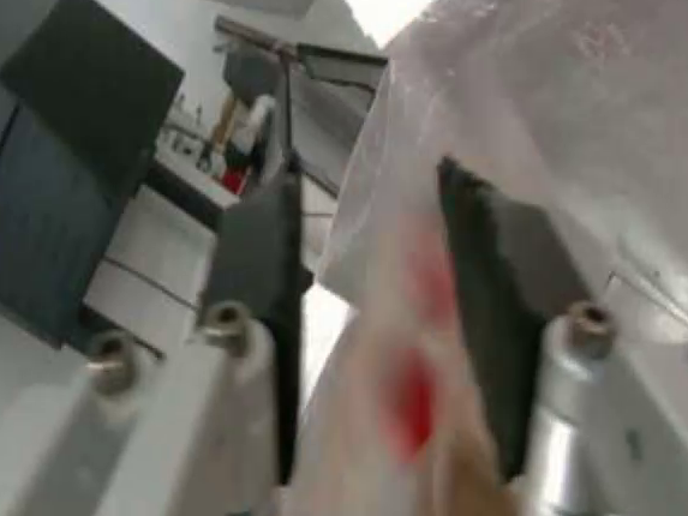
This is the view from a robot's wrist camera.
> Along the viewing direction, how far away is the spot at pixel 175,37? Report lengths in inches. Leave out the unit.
108.3
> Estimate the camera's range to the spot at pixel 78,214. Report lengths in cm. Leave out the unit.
91.1
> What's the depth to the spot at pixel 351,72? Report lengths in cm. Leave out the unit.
277.0
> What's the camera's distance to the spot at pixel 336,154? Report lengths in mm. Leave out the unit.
2408
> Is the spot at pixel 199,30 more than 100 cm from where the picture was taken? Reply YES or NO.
YES
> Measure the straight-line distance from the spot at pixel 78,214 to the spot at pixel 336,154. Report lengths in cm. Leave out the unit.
157.1
